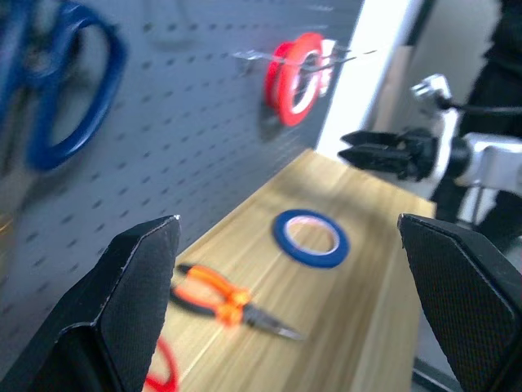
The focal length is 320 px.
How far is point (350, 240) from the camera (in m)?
0.468
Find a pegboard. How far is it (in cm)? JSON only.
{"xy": [189, 140], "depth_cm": 31.0}
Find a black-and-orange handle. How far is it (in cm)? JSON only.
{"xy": [227, 310], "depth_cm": 33.4}
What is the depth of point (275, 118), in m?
0.466
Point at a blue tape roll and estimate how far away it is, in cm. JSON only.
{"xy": [316, 259], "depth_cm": 41.7}
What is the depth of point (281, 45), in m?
0.372
